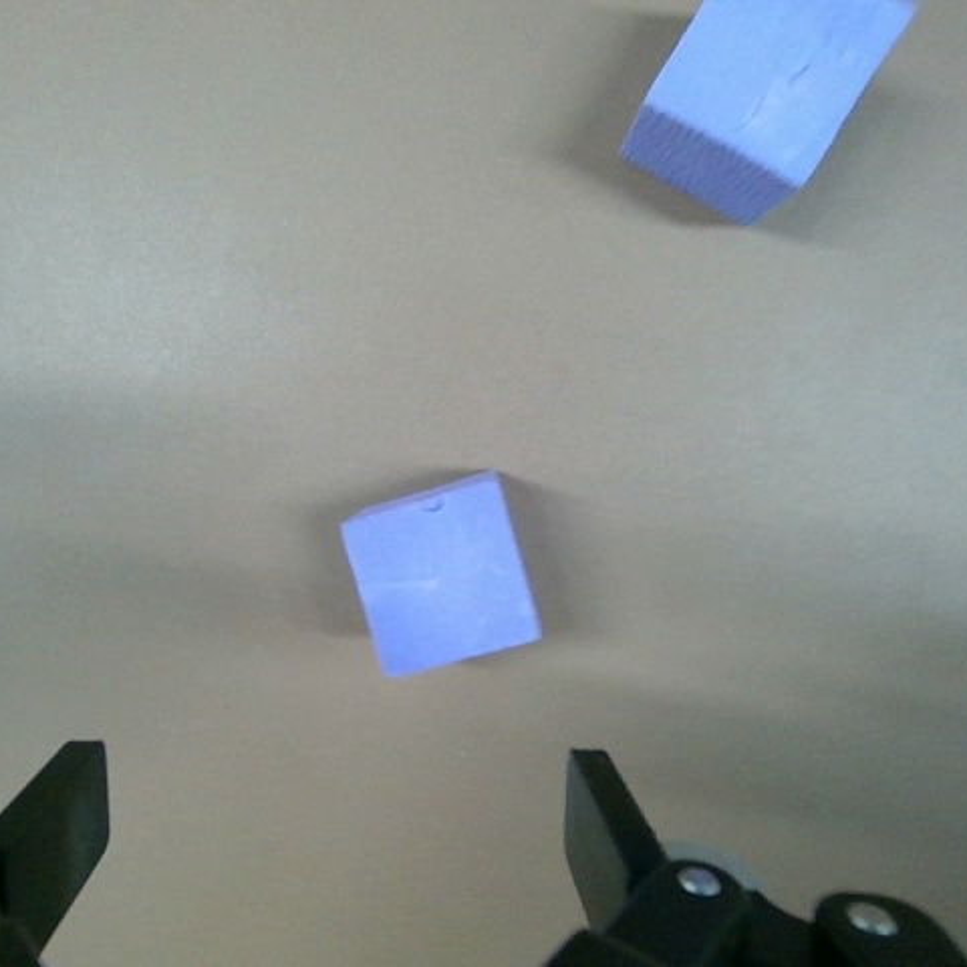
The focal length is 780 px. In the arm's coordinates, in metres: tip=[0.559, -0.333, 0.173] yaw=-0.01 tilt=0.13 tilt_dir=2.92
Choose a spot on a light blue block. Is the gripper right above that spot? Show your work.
Light blue block: pixel (442, 579)
Going straight down, the gripper lands at: (400, 641)
Offset right in the picture ≈ 0.015 m
Offset up in the picture ≈ 0.022 m
Picture right, in the arm's axes = (cos(yaw), sin(yaw)) = (cos(-0.01), sin(-0.01)) = (1.000, -0.010)
Picture up, in the arm's axes = (-sin(yaw), cos(yaw)) = (0.010, 1.000)
Move = offset right * picture right + offset up * picture up = 0.015 * (1.000, -0.010) + 0.022 * (0.010, 1.000) = (0.015, 0.022) m
Target = tip + move = (0.559, -0.333) + (0.015, 0.022) = (0.574, -0.311) m
Distance to move = sqrt(0.015^2 + 0.022^2) = 0.027 m
Lined up (within 0.02 m)? 0.027 >= 0.02, so no
